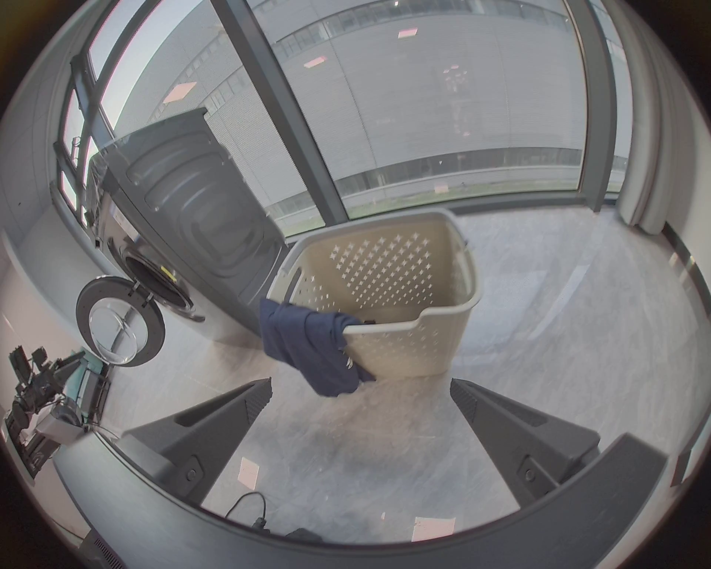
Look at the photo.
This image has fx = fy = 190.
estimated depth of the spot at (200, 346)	91 cm
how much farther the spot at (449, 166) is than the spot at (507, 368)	39 cm
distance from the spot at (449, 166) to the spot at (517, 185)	41 cm
